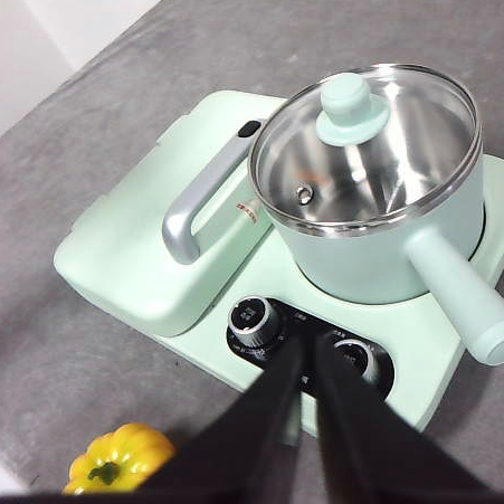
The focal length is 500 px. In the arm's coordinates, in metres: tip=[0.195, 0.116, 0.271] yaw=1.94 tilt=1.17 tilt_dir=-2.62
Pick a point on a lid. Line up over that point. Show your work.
Lid: pixel (365, 148)
Where the gripper would land: below the image
Offset right in the image ≈ 0.007 m
Offset up in the image ≈ 0.199 m
Image right, in the arm's axes = (cos(yaw), sin(yaw)) = (cos(1.94), sin(1.94)) = (-0.361, 0.933)
Image up, in the arm's axes = (-sin(yaw), cos(yaw)) = (-0.933, -0.361)
Move = offset right × image right + offset up × image up = 0.007 × (-0.361, 0.933) + 0.199 × (-0.933, -0.361) = (-0.188, -0.065) m
New position = tip + move = (0.195, 0.116) + (-0.188, -0.065) = (0.007, 0.051) m
Length of the move = √((-0.188)² + (-0.065)²) = 0.199 m
Lined up before moving (within 0.02 m)? 0.199 ≥ 0.02, so no
